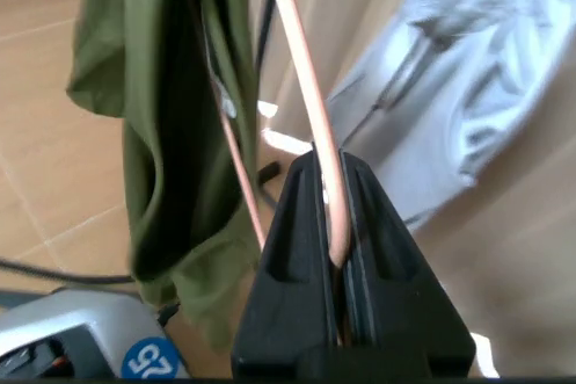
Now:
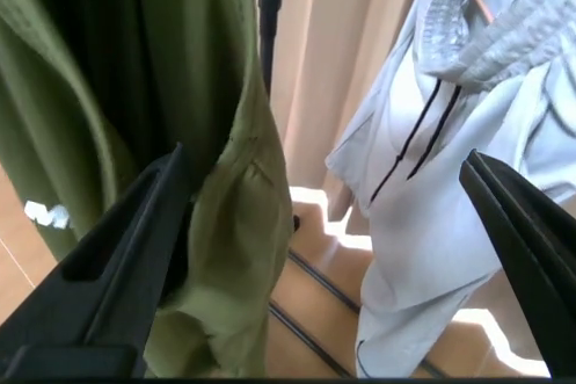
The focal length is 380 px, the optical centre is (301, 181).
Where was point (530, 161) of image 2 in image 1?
[473, 110]
